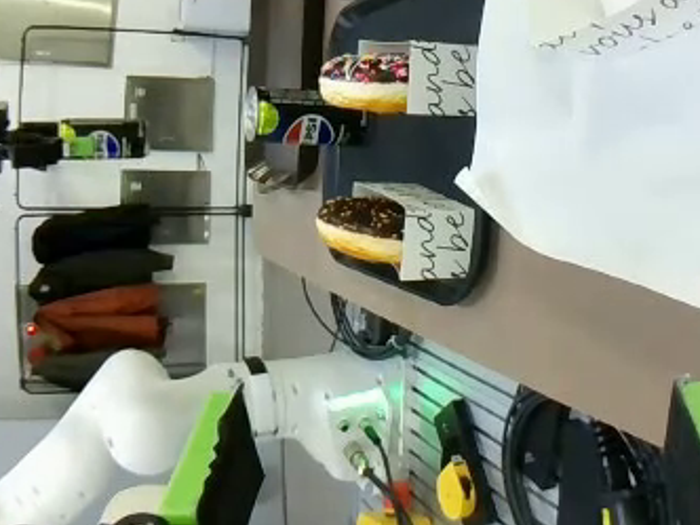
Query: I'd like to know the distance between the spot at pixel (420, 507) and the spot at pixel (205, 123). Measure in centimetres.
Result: About 299.7 centimetres apart.
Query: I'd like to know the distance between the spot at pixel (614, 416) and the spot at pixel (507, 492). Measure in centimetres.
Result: About 39.6 centimetres apart.
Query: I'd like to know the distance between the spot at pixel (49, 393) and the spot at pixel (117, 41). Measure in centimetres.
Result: About 177.6 centimetres apart.
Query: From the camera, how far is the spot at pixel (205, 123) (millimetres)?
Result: It's roughly 3698 millimetres from the lens.
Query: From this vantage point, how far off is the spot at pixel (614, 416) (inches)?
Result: The spot at pixel (614, 416) sits about 16.2 inches away.
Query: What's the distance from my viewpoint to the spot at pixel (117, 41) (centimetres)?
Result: Estimated at 348.1 centimetres.
